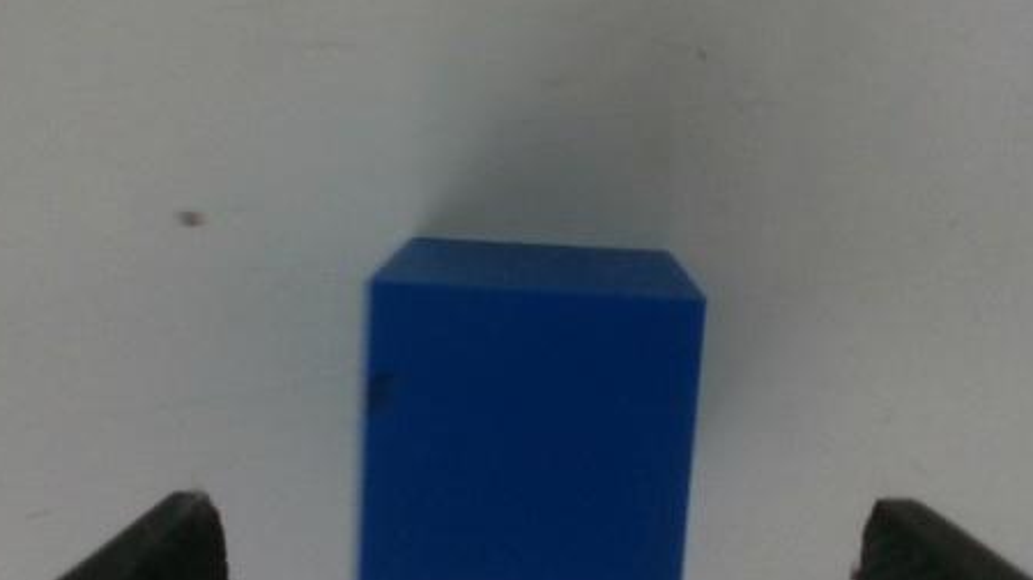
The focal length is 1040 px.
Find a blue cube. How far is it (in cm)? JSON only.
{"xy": [532, 422], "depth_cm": 15.2}
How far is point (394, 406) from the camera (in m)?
0.15
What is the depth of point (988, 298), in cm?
19.7
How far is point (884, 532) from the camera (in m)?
0.11
